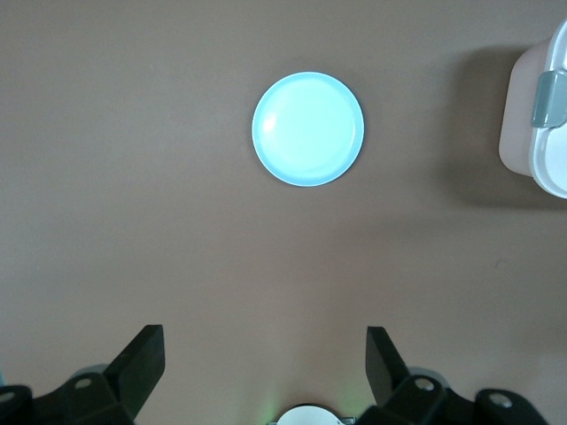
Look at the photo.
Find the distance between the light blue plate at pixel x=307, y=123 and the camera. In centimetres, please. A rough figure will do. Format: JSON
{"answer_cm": 58}

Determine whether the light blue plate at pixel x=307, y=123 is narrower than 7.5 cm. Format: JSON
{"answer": false}

